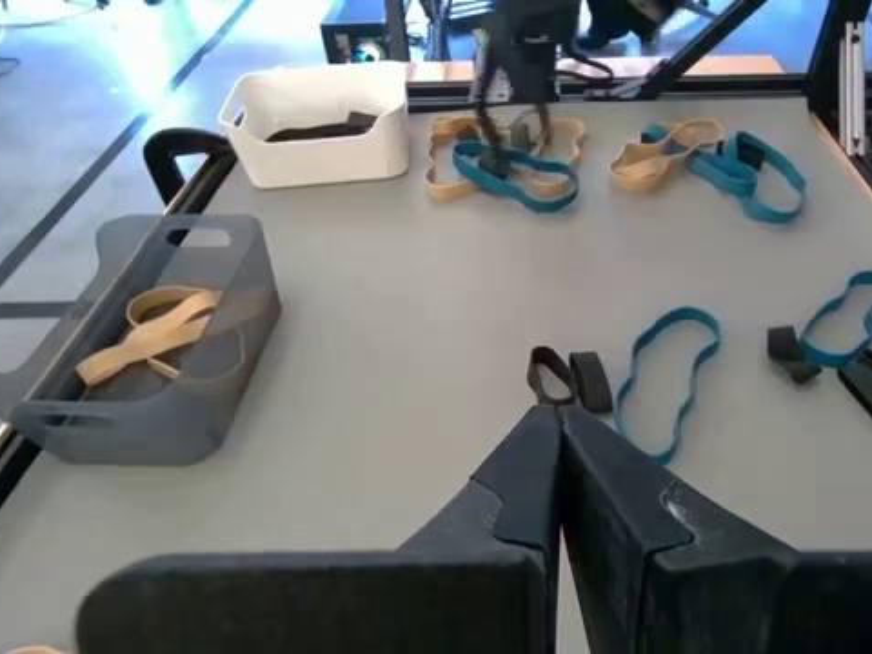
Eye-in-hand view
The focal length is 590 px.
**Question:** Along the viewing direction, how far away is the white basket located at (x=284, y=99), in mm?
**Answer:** about 718 mm

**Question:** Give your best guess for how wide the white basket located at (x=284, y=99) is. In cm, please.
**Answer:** about 18.5 cm

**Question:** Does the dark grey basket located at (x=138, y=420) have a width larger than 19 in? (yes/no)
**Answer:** no

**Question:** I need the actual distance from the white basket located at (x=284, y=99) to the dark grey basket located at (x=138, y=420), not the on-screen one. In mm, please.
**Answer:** about 494 mm

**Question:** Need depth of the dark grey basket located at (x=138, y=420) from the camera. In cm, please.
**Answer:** about 36.3 cm

